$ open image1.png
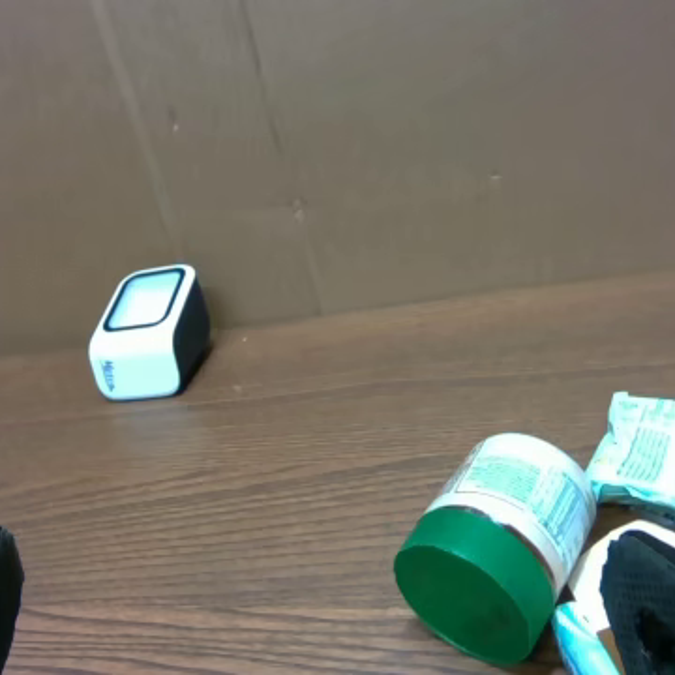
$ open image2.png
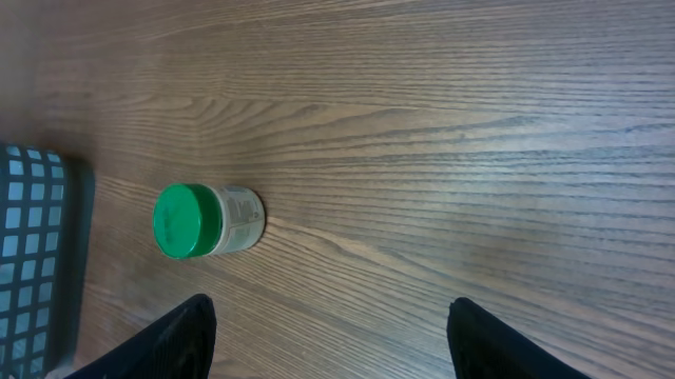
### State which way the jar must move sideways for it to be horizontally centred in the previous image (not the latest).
left

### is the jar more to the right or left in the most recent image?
left

